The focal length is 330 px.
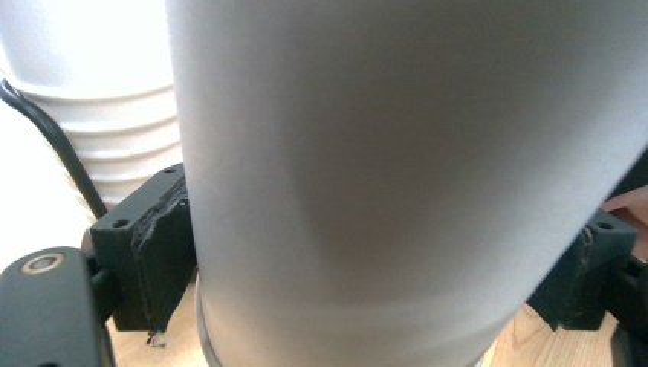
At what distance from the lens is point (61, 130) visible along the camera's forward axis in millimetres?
146

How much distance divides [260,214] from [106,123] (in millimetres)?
137

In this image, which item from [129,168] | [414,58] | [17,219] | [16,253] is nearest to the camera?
[414,58]

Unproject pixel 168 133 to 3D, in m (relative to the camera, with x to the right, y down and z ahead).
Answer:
(-0.080, -0.026, 0.170)

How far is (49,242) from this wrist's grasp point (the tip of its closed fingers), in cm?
24.8

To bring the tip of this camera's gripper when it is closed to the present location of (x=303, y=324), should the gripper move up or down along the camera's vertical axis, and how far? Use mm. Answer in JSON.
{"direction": "down", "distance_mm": 31}

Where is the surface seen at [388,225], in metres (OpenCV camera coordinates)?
(0.010, 0.006, 0.049)

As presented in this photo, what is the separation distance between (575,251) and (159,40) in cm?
17.0

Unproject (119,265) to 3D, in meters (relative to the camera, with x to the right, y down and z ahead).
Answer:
(-0.041, 0.016, 0.066)

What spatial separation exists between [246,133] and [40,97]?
0.147 metres

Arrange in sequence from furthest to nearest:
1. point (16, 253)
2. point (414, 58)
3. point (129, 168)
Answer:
point (16, 253) → point (129, 168) → point (414, 58)

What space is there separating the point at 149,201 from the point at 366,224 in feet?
0.169

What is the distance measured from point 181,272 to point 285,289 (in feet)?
0.114

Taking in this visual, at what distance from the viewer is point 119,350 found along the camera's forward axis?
0.188 m

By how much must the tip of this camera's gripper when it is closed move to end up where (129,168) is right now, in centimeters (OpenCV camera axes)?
(-10.3, -0.3, 6.0)

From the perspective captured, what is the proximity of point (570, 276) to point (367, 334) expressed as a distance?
0.045 m

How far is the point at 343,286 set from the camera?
5.5 centimetres

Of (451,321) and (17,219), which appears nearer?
(451,321)

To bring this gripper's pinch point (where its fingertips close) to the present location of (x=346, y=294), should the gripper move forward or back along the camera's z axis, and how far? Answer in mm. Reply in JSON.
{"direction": "back", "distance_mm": 51}

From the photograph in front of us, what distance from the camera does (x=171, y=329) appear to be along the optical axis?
201 millimetres

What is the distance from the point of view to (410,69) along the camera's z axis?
0.039m

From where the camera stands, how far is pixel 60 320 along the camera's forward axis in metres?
0.052

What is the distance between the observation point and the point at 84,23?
0.130 m

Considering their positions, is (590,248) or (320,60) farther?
(590,248)

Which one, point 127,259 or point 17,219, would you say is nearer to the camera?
point 127,259

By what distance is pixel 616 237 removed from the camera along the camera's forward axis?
0.208 ft

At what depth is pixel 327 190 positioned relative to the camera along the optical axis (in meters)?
0.046
